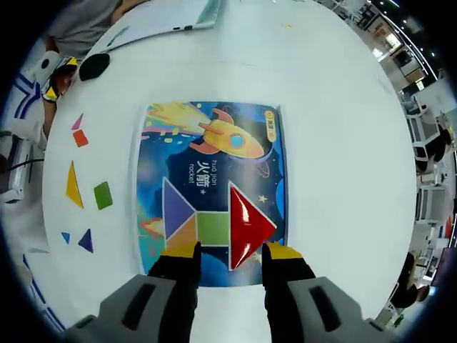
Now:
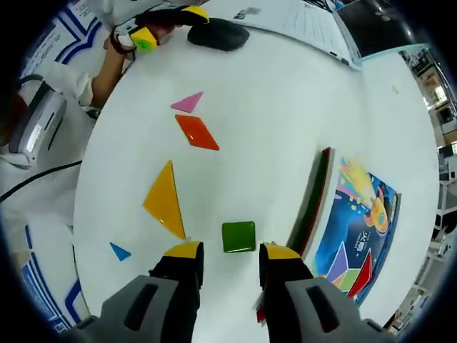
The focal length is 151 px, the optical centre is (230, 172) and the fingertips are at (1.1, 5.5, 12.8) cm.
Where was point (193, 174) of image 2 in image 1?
[80, 163]
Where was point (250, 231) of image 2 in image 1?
[106, 188]
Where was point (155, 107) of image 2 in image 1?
[64, 132]
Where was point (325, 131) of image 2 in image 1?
[150, 94]
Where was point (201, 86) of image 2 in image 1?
[84, 108]
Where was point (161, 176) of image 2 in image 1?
[69, 172]
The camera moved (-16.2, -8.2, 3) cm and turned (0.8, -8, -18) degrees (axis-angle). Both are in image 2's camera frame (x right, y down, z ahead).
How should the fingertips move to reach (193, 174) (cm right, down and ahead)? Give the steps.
Same point in image 1: (80, 163)
Lens distortion: too large to triangulate
Depth ≈ 14.8 cm
Right of the camera = (x - centre x) * depth / focal length = (193 - 230) * 14.8 / 151 = -3.6 cm
Down from the camera = (y - centre y) * depth / focal length = (174 - 172) * 14.8 / 151 = 0.2 cm
From the fingertips = (right, down, depth) - fingertips = (-3.6, 0.2, 14.8) - (1.1, 5.5, 12.8) = (-4.7, -5.3, 2.0) cm
Between the fingers? no
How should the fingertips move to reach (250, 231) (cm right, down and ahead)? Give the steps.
Same point in image 1: (106, 188)
Lens distortion: too large to triangulate
Depth ≈ 14.0 cm
Right of the camera ≈ 2.0 cm
Down from the camera ≈ 5.8 cm
From the fingertips = (right, down, depth) - fingertips = (2.0, 5.8, 14.0) - (1.1, 5.5, 12.8) = (0.9, 0.3, 1.2) cm
Between the fingers? maybe
